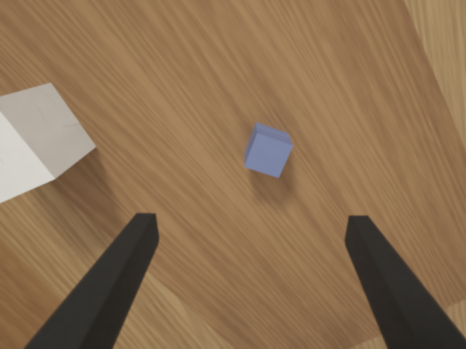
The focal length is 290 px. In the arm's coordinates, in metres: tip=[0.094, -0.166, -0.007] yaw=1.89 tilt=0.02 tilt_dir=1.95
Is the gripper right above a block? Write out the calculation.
Block: pixel (267, 150)
Where the gripper would land: (250, 168)
Offset right in the picture ~ 0.008 m
Offset up in the picture ~ 0.010 m
Picture right, in the arm's axes = (cos(yaw), sin(yaw)) = (cos(1.89), sin(1.89)) = (-0.314, 0.949)
Picture up, in the arm's axes = (-sin(yaw), cos(yaw)) = (-0.949, -0.314)
Move = offset right * picture right + offset up * picture up = 0.008 * (-0.314, 0.949) + 0.010 * (-0.949, -0.314) = (-0.012, 0.004) m
Target = tip + move = (0.094, -0.166) + (-0.012, 0.004) = (0.082, -0.162) m
Distance to move = sqrt((-0.012)**2 + 0.004**2) = 0.013 m
Lined up (within 0.02 m)? 0.013 < 0.02, so yes
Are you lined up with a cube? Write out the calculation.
Cube: pixel (37, 139)
Where the gripper would land: (250, 168)
Offset right in the picture ~ -0.090 m
Offset up in the picture ~ 0.019 m
Picture right, in the arm's axes = (cos(yaw), sin(yaw)) = (cos(1.89), sin(1.89)) = (-0.314, 0.949)
Picture up, in the arm's axes = (-sin(yaw), cos(yaw)) = (-0.949, -0.314)
Move = offset right * picture right + offset up * picture up = -0.090 * (-0.314, 0.949) + 0.019 * (-0.949, -0.314) = (0.010, -0.091) m
Target = tip + move = (0.094, -0.166) + (0.010, -0.091) = (0.104, -0.257) m
Distance to move = sqrt(0.010**2 + (-0.091)**2) = 0.092 m
Lined up (within 0.02 m)? 0.092 >= 0.02, so no
